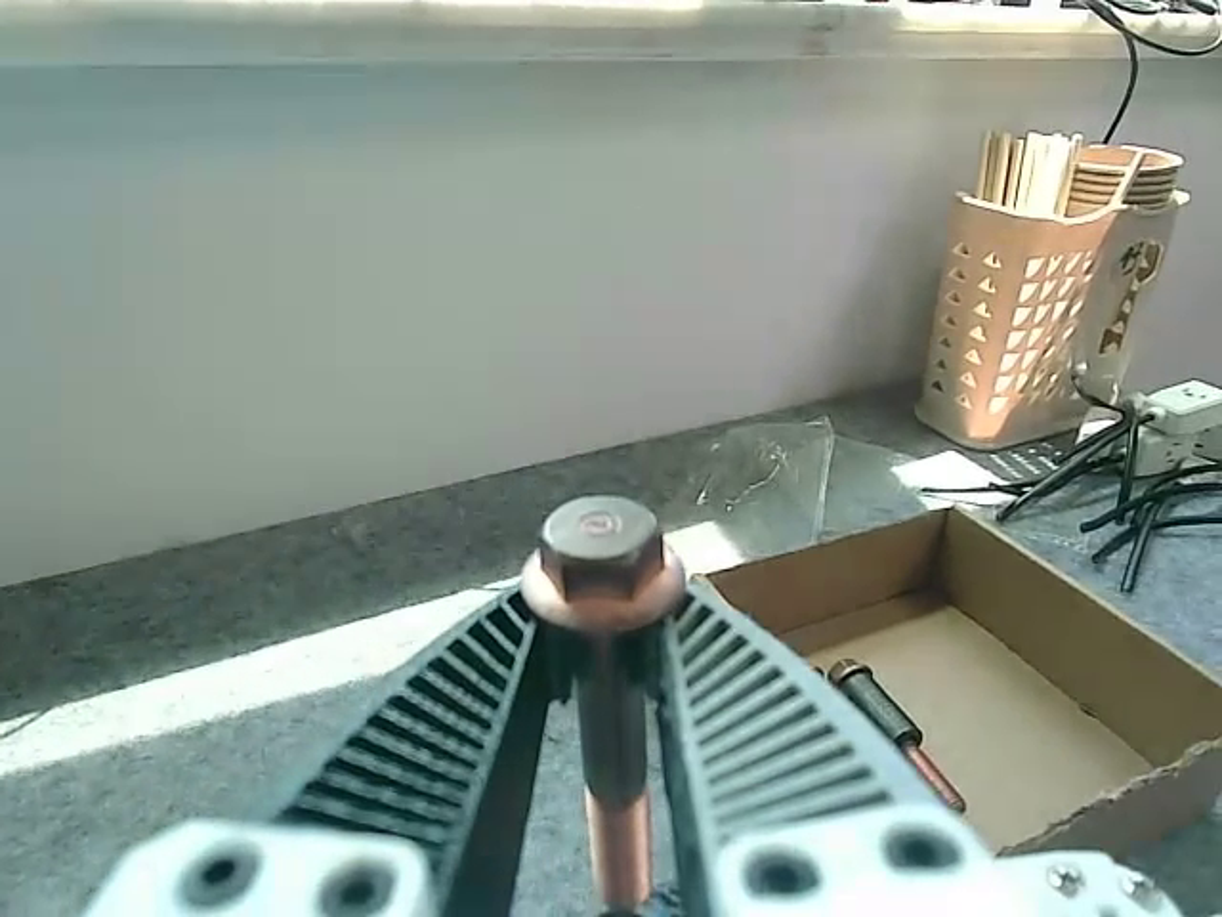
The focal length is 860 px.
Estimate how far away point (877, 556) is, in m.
0.412
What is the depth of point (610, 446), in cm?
57.7
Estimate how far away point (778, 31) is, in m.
0.440
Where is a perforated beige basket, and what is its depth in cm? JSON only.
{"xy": [1041, 291], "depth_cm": 53.4}
